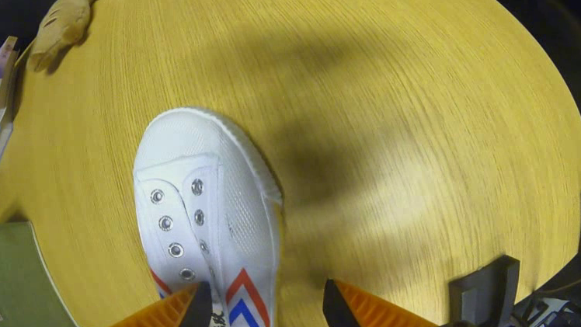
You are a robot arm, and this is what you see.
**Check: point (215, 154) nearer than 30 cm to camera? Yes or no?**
yes

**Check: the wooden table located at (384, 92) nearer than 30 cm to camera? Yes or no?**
yes

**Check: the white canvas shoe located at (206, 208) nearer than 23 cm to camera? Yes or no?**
yes

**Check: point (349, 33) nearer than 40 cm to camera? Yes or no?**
yes

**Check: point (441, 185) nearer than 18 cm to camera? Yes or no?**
yes

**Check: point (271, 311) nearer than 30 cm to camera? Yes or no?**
yes

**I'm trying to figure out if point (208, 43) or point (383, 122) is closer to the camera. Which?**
point (383, 122)

